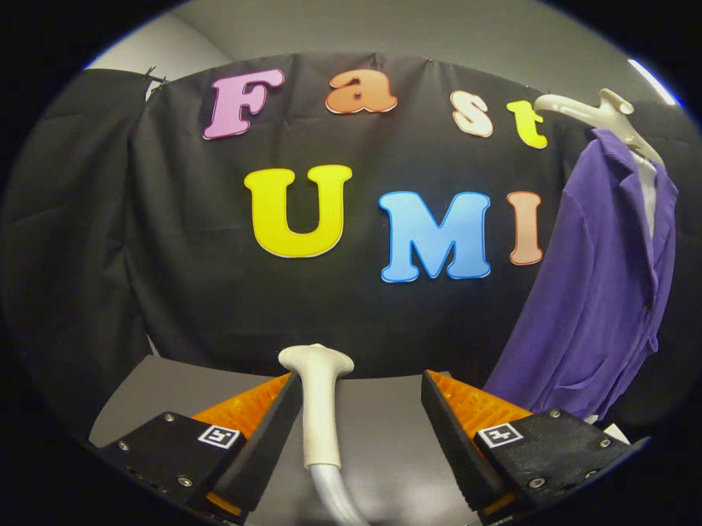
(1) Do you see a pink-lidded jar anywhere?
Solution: no
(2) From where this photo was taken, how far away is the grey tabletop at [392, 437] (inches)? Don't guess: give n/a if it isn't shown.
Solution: ~8.8 inches
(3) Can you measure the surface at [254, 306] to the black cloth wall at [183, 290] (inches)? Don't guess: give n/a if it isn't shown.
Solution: ~9.9 inches
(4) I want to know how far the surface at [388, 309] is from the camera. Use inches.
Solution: ~31.3 inches
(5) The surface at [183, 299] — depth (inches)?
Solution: ~27.4 inches
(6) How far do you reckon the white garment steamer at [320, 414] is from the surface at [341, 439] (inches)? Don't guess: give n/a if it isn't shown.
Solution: ~1.9 inches
